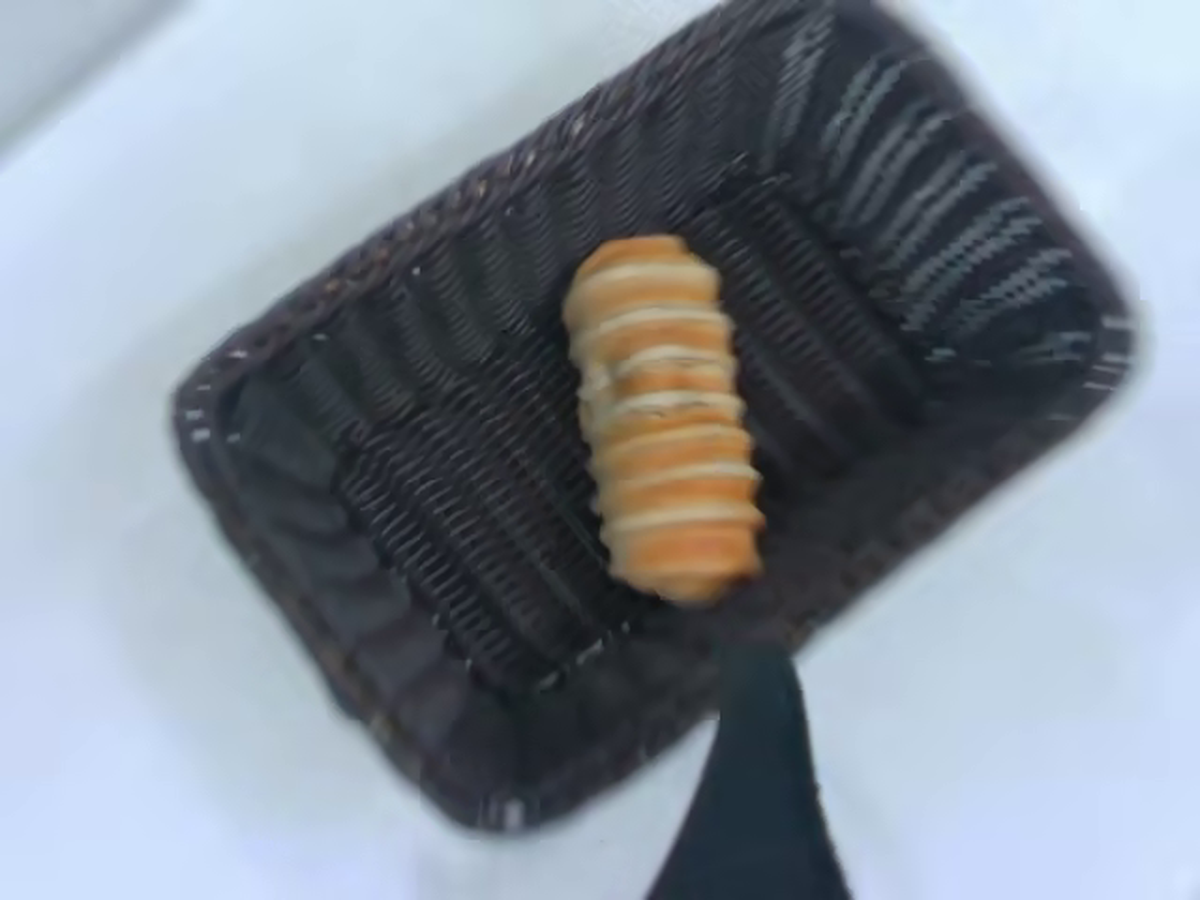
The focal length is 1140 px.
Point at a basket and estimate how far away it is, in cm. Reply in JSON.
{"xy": [377, 507], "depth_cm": 50.3}
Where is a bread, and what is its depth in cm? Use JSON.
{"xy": [666, 443], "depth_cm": 46.0}
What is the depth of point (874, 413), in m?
0.532
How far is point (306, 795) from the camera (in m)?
0.460
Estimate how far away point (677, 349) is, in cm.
47.0
